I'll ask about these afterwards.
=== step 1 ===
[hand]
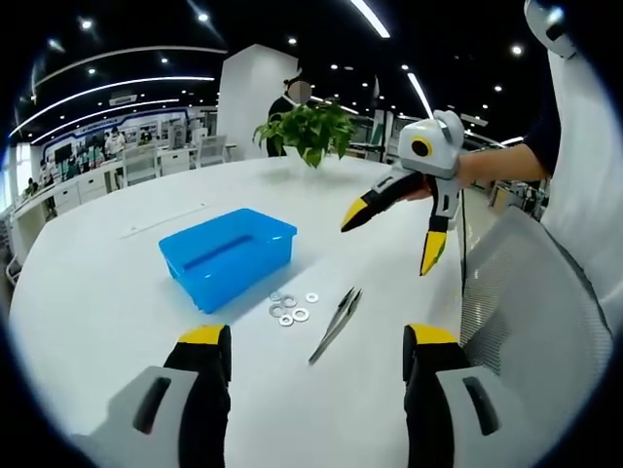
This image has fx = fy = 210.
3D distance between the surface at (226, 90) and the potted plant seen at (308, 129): 3482mm.
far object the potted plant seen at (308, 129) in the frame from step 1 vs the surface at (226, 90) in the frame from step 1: The surface at (226, 90) in the frame from step 1.
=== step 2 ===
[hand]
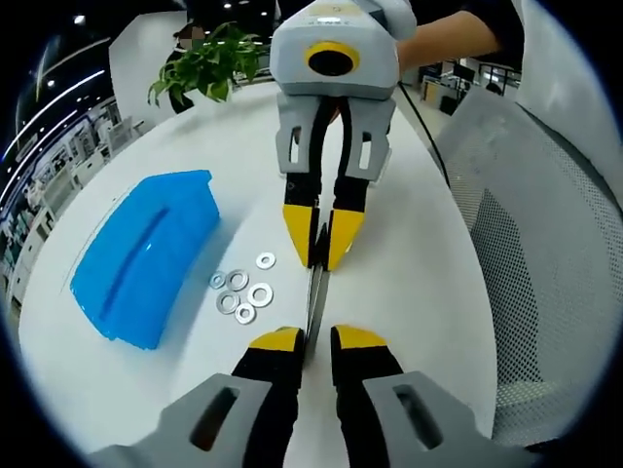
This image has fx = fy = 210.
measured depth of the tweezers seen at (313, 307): 134mm.
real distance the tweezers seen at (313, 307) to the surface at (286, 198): 76mm.
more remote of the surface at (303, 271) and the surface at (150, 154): The surface at (150, 154).
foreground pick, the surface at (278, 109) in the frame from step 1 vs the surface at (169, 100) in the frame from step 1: The surface at (278, 109) in the frame from step 1.
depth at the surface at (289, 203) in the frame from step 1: 530mm.
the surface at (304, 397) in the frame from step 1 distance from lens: 130mm.
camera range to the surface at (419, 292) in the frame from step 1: 258mm.
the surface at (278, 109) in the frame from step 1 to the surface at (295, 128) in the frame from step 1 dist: 1071mm.
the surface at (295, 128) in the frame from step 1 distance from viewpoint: 682mm.
